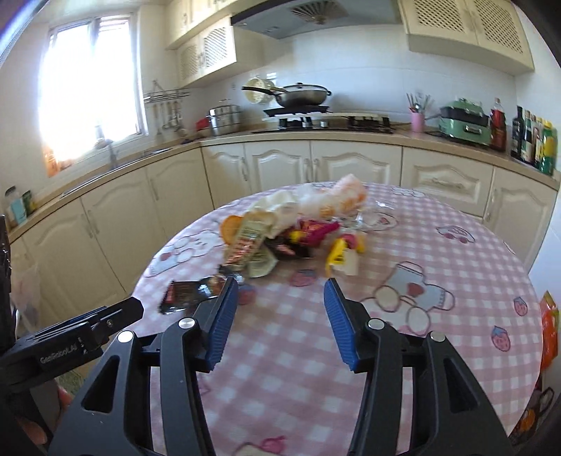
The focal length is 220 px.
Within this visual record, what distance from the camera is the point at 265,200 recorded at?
311mm

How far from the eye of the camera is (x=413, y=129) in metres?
0.927

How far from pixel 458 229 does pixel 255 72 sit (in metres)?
1.788

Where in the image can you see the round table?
[438, 246]

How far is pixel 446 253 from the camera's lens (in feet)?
0.729

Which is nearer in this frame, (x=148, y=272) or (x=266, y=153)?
(x=148, y=272)

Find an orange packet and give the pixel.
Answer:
(549, 326)

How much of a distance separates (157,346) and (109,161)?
1.742 meters

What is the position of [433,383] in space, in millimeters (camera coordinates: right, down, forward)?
(50, 50, 42)

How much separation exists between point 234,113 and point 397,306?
68.13 inches

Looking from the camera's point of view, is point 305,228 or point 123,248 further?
point 123,248

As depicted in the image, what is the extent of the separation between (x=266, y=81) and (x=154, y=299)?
66.45 inches

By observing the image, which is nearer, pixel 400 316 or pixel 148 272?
pixel 400 316

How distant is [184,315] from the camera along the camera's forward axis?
19.2 cm

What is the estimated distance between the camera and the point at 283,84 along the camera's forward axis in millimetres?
1360

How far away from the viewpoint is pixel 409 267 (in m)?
0.216

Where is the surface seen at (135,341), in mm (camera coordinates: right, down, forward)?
(-56, 44, 62)

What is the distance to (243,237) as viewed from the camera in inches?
10.50

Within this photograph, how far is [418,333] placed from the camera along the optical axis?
14.2 cm
